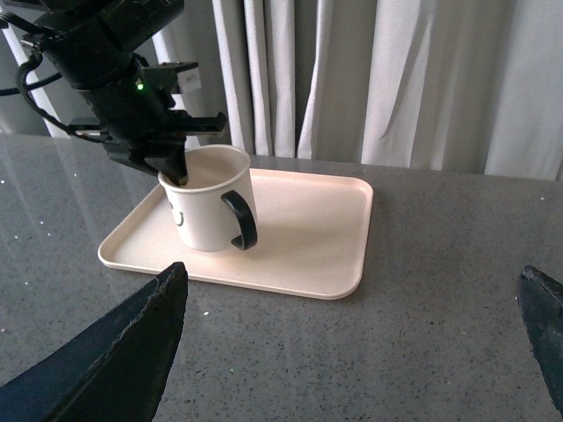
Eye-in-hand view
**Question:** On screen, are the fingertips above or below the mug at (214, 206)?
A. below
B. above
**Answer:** A. below

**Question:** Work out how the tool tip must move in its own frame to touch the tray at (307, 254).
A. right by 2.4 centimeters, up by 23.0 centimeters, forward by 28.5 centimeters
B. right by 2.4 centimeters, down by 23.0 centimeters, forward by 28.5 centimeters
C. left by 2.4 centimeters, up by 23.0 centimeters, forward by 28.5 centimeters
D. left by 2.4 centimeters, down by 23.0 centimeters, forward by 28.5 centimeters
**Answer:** D. left by 2.4 centimeters, down by 23.0 centimeters, forward by 28.5 centimeters

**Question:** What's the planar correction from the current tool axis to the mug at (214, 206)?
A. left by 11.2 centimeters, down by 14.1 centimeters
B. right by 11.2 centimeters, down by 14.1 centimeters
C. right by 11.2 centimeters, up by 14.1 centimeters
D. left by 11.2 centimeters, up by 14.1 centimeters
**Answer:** A. left by 11.2 centimeters, down by 14.1 centimeters

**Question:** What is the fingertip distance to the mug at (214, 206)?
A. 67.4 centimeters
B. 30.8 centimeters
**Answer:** B. 30.8 centimeters

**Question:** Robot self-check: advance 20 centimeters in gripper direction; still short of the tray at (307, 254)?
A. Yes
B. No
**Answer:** A. Yes

